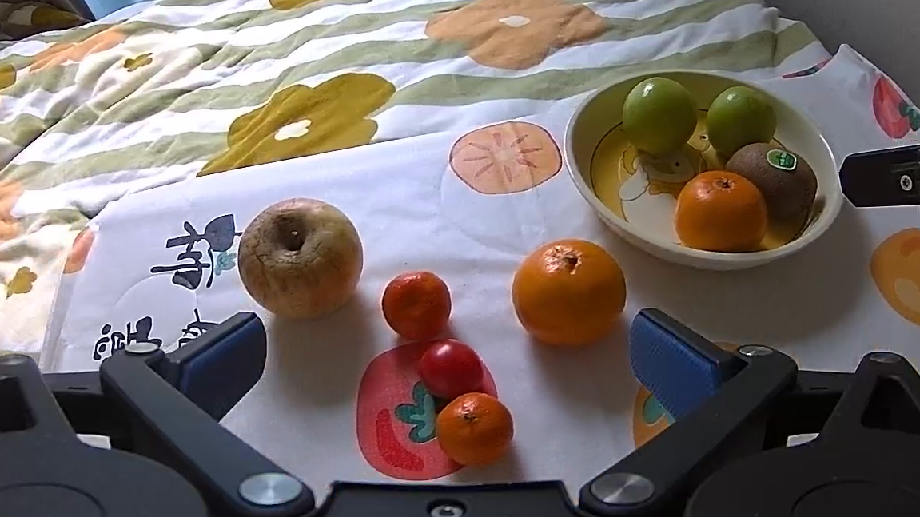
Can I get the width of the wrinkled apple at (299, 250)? 2.8 in
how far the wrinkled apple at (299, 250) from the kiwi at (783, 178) 11.8 in
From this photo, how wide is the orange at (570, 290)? 2.4 in
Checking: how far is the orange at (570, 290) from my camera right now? 11.6 in
